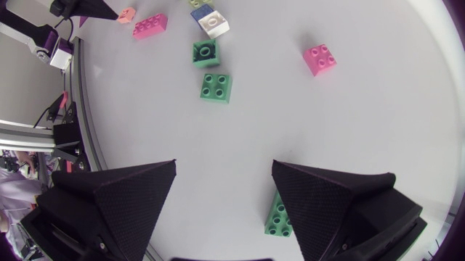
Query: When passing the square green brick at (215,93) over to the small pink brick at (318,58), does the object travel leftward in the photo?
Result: no
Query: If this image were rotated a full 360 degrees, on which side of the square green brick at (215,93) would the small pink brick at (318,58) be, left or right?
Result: right
